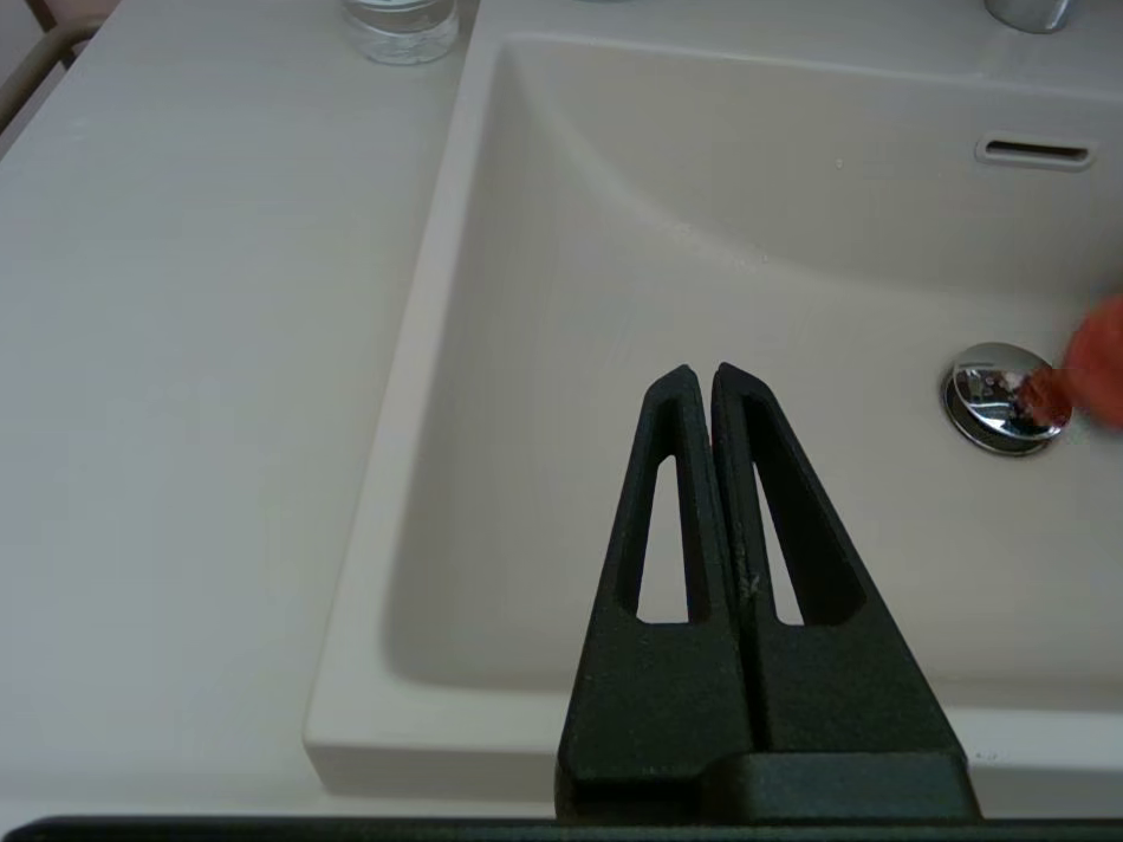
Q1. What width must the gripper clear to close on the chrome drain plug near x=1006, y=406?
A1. 0.068 m or so.

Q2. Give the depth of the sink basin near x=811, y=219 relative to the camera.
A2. Depth: 0.444 m.

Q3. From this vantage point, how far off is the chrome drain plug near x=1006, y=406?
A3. The chrome drain plug near x=1006, y=406 sits about 0.422 m away.

